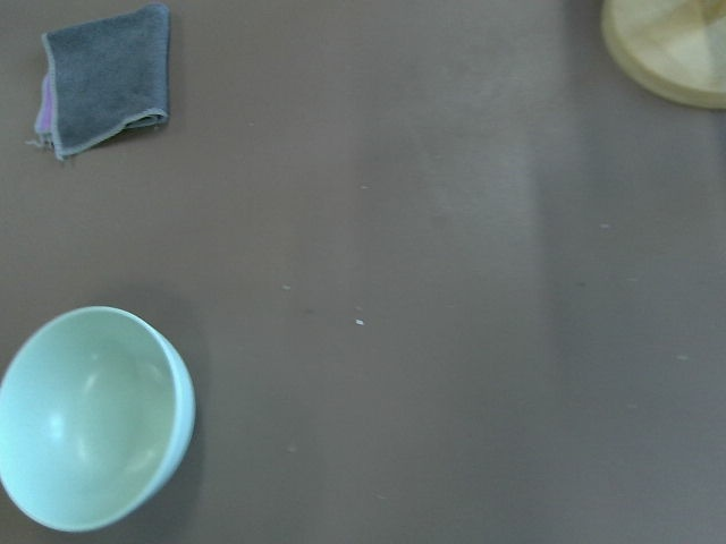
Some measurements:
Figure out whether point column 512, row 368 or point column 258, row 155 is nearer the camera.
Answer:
Point column 512, row 368.
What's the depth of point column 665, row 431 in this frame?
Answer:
0.308 m.
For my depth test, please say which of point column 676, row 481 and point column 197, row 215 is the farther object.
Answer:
Point column 197, row 215.
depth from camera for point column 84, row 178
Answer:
0.453 m.
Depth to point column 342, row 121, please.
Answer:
0.416 m.
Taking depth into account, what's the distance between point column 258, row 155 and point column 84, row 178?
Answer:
0.159 m.
